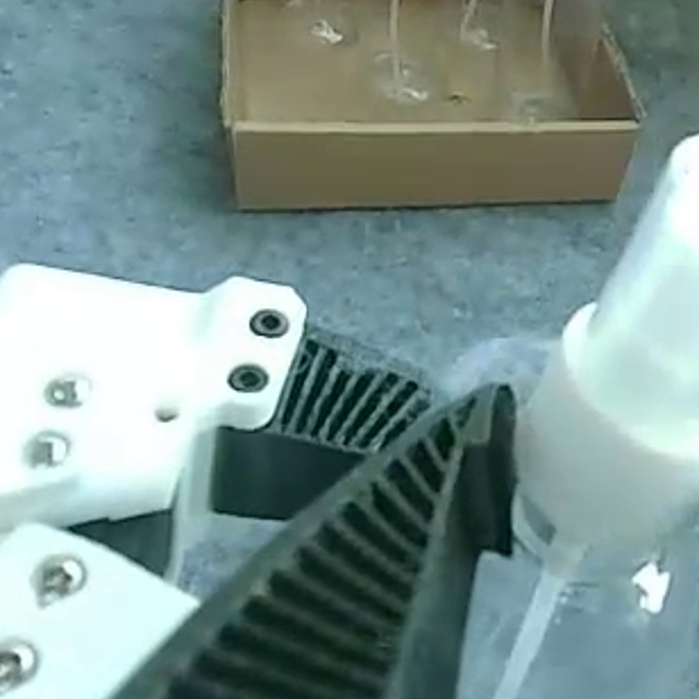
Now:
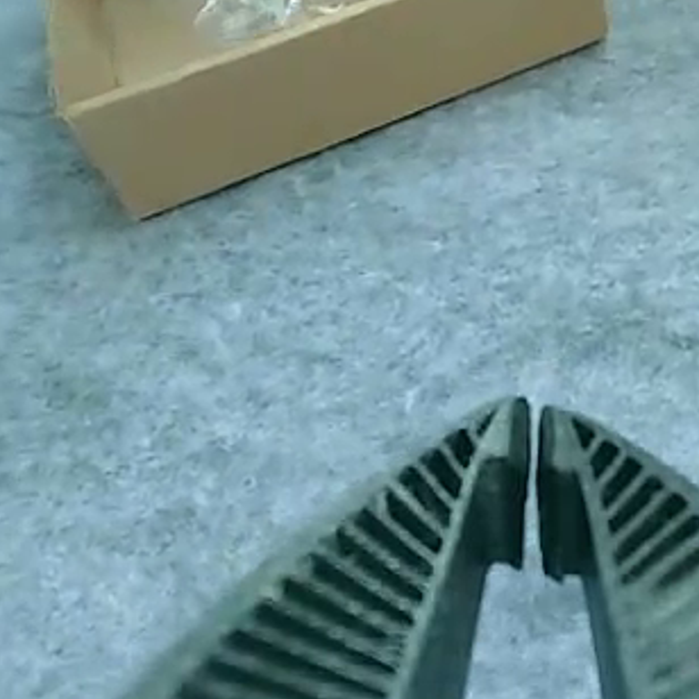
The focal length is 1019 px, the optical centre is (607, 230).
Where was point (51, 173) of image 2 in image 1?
[175, 143]
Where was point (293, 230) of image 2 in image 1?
[354, 262]
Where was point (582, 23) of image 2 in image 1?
[602, 186]
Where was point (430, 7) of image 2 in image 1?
[509, 143]
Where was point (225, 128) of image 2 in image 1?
[335, 173]
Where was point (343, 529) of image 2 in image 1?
on the gripper
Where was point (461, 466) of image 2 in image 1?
on the gripper
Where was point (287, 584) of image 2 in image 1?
on the gripper
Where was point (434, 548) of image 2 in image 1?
on the gripper
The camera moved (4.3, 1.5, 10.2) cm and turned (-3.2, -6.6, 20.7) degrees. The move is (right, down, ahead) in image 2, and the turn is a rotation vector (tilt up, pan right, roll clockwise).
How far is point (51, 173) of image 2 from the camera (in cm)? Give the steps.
Same point in image 1: (175, 143)
Lens distortion: small
With the camera's turn undone = (175, 143) rotated by (3.2, 6.6, -20.7) degrees = (292, 223)
Shift in x = 292 - 51 = 241 px
Pixels from centre = 292 - 607 = -315 px
Depth = (focal length × move right - pixels from centre × move ahead) / shift = (1019 × 4.3 - (-315) × 10.2) / 241 = (4381.7 - (-3213)) / 241 = 7594.7 / 241 = 31.5 cm
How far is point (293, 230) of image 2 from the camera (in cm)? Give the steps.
Same point in image 1: (354, 262)
Lens distortion: small
With the camera's turn undone = (354, 262) rotated by (3.2, 6.6, -20.7) degrees = (490, 271)
Shift in x = 490 - 293 = 197 px
Pixels from centre = 490 - 607 = -117 px
Depth = (focal length × move right - pixels from centre × move ahead) / shift = (1019 × 4.3 - (-117) × 10.2) / 197 = (4381.7 - (-1193.4)) / 197 = 5575.1 / 197 = 28.3 cm
